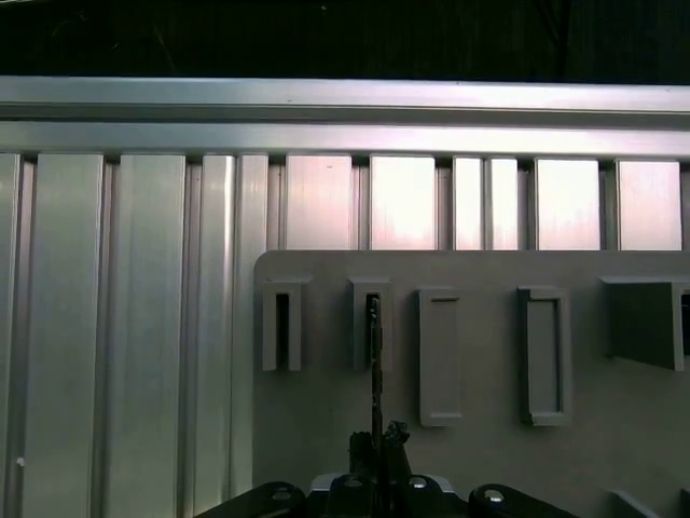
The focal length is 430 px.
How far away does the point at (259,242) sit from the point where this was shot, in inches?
7.9 inches.
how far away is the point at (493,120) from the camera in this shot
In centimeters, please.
20.4 centimeters.
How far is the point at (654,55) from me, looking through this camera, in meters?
1.028 meters.
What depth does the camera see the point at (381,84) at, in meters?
0.203 meters.
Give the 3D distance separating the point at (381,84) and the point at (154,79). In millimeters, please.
109 millimeters.
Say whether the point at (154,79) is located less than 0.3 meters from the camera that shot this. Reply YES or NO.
YES.
